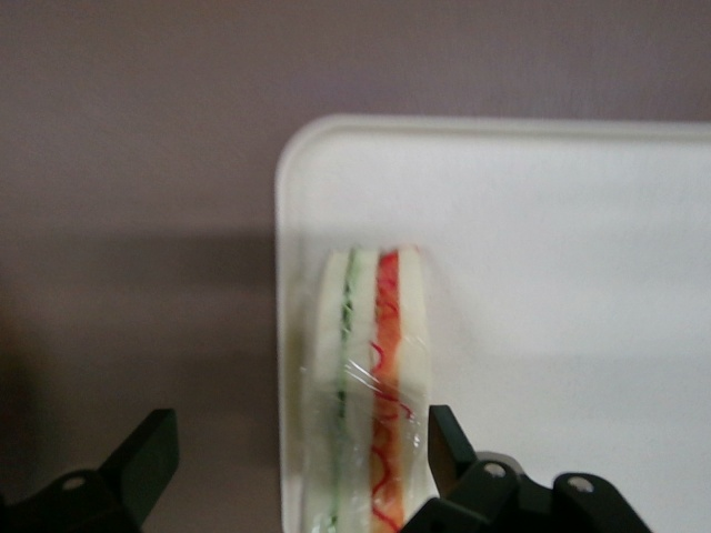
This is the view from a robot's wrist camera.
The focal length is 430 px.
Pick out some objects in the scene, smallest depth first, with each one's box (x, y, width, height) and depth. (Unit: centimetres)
1. wrapped sandwich: [302, 248, 128, 285], 17.7 cm
2. white tray: [277, 117, 434, 416], 23.0 cm

